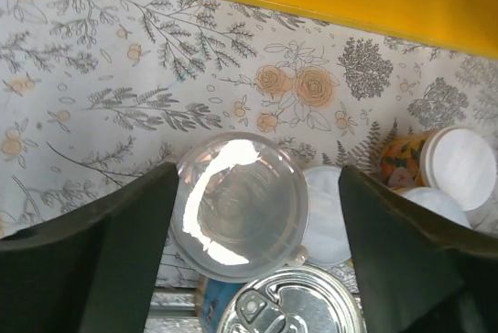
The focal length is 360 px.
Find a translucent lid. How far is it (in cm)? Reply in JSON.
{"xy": [239, 218], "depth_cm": 15.8}
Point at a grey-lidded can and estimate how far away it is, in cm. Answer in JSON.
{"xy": [298, 305], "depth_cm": 19.1}
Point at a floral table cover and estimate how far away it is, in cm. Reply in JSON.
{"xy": [105, 69], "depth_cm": 28.7}
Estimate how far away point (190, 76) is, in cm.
30.4
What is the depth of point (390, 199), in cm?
10.6
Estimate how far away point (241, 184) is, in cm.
16.0
